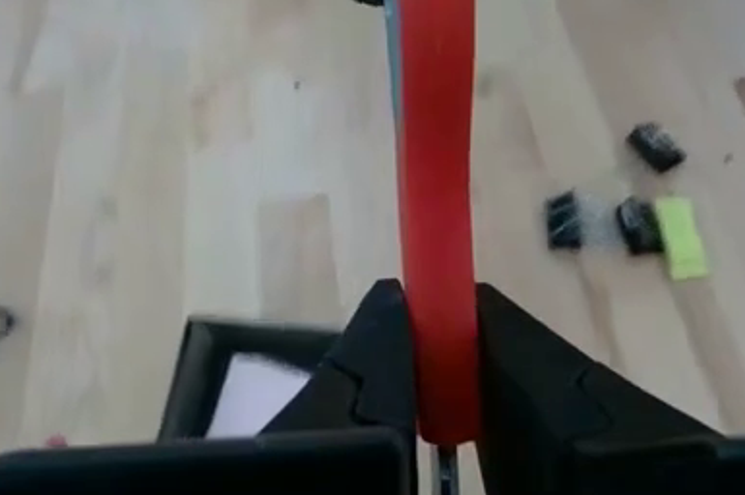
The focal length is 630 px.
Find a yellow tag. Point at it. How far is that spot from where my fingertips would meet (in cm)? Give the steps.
Where the fingertips would meet: pixel (440, 305), depth: about 11.0 cm
Yellow tag: pixel (676, 215), depth: about 36.1 cm
Forward = object depth - fingertip depth = 36.1 - 11.0 = 25.1 cm
Right of the fingertips: about 16.0 cm
Down from the fingertips: about -0.8 cm
Straight-line distance = sqrt(forward^2 + right^2 + down^2) = sqrt(25.1^2 + 16.0^2 + (-0.8)^2) = 29.8 cm
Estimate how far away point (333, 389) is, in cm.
6.8
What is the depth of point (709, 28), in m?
0.431
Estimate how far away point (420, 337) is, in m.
0.084
